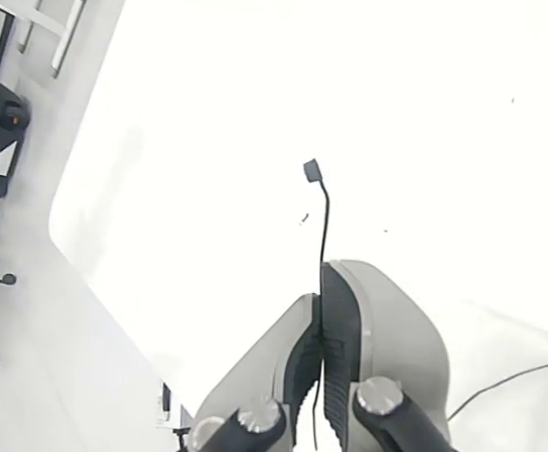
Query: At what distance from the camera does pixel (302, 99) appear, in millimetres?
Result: 398 millimetres
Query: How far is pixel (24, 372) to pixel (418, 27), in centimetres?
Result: 251.1 centimetres
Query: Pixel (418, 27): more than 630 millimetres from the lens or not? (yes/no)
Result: no
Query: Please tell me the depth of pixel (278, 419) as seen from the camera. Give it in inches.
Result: 3.2 inches
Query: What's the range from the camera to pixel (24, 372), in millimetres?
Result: 2273 millimetres
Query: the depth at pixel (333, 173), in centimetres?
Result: 35.4 centimetres
